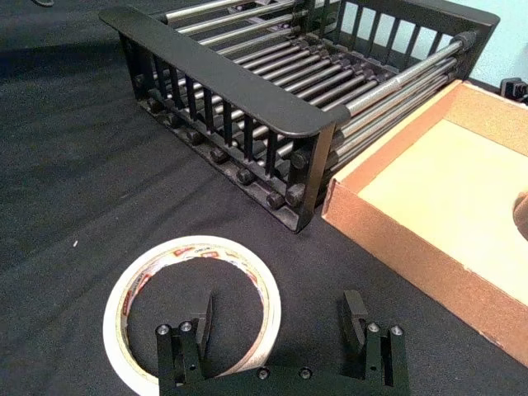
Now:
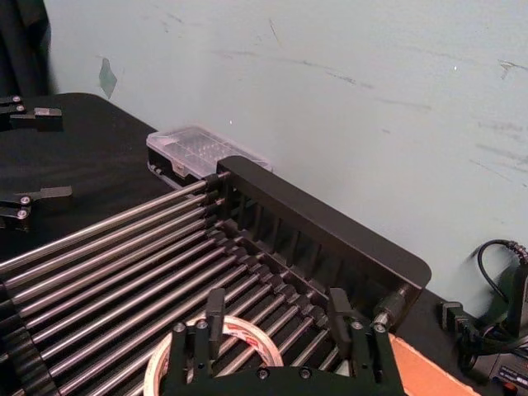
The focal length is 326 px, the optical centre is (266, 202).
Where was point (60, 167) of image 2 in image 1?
[153, 12]
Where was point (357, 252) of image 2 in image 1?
[434, 12]
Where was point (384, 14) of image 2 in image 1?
out of view
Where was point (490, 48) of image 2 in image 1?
out of view
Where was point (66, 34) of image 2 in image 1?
out of view
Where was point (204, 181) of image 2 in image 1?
out of view
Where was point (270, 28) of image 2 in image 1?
out of view
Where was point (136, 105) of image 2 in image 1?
out of view
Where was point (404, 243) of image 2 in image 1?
hidden
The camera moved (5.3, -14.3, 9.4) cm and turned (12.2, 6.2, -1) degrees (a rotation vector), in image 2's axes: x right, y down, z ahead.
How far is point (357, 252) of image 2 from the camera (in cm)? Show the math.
Match in image 1: (434, 12)
Lens distortion: small
With the camera's turn undone = (434, 12) rotated by (-12.2, -6.2, 1) degrees = (381, 104)
Shift in y = 104 - 252 = -148 px
Pixels from centre = 104 - 202 = -98 px
Depth = (focal length * move down - pixels from centre * move ahead) / shift = (326 * (-14.3) - (-98) * 9.4) / (-148) = (-4661.8 - (-921.2)) / (-148) = -3740.6 / (-148) = 25.3 cm
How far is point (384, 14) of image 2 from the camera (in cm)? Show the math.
Match in image 1: out of view, so can't triangulate
Depth by eye ~ 27.6 cm
